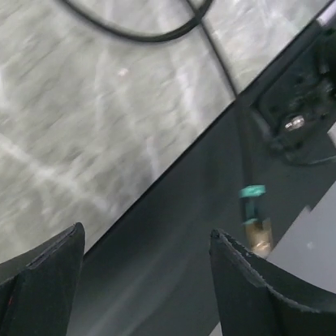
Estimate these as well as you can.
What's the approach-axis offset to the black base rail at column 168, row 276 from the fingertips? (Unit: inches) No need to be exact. Roughly 1in ahead of the tips.
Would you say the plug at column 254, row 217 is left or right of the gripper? Right, judging by the image.
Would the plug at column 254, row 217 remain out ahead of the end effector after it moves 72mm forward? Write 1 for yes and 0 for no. 0
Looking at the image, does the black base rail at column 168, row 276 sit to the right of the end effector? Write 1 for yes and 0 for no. 1
